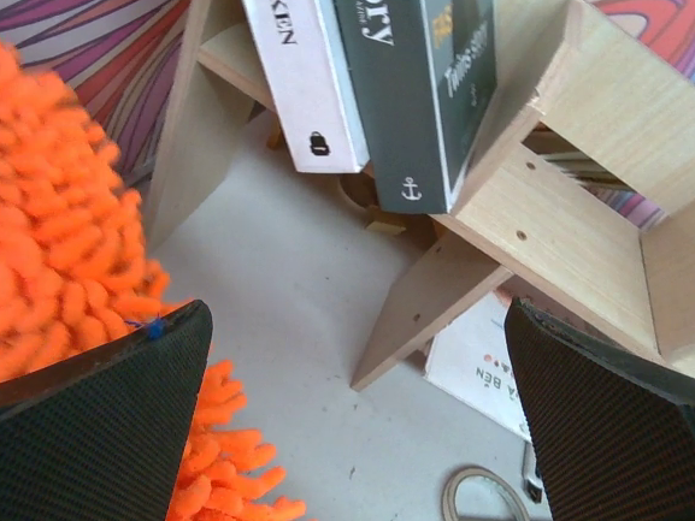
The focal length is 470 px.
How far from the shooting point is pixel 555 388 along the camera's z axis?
0.109 meters

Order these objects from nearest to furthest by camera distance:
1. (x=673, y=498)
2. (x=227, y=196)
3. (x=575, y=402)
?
(x=673, y=498), (x=575, y=402), (x=227, y=196)

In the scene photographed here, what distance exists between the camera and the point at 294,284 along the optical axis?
0.530 meters

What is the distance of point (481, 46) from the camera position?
11.89 inches

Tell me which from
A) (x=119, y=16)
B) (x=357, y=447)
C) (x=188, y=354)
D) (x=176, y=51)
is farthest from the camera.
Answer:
(x=176, y=51)

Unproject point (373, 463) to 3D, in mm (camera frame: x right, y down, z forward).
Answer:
(26, 196, 456)

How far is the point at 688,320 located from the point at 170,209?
1.405ft

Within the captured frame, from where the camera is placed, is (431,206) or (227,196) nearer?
(431,206)

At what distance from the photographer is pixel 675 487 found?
67 millimetres

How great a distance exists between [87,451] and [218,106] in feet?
1.115

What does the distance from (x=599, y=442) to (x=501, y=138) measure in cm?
19.9

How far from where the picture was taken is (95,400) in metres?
0.087

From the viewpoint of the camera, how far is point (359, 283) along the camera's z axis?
572 millimetres

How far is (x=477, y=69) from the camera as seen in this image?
0.296 meters

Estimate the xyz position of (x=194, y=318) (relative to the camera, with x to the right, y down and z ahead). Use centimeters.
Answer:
(-4.3, 1.6, 13.6)

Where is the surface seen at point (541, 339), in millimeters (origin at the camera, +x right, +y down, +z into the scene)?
(49, 20, 118)

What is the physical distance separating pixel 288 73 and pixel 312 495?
0.351 m

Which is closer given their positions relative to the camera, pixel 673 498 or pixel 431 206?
pixel 673 498

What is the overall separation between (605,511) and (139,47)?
486 millimetres

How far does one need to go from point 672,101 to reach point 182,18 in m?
0.436

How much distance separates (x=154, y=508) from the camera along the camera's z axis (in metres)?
0.112

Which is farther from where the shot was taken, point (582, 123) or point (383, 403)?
point (383, 403)

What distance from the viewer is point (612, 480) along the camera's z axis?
0.084 m
